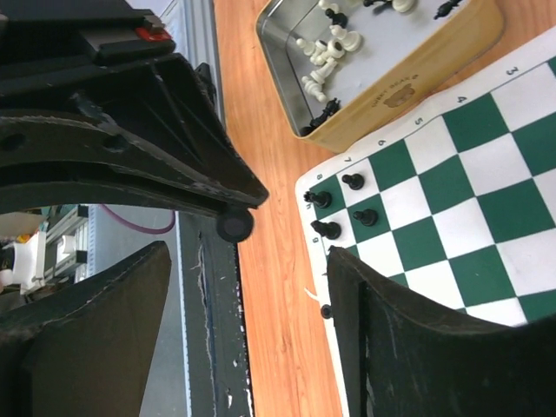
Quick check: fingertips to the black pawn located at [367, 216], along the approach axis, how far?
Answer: 12.6 cm
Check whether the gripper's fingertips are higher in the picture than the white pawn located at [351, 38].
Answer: no
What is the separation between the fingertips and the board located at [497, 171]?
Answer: 22.0 cm
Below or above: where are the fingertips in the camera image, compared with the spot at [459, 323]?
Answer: above
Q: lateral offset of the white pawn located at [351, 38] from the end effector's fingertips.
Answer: right 9.4 cm
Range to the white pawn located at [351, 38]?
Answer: 37.0 cm
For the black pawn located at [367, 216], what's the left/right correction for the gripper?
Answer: right 10.0 cm
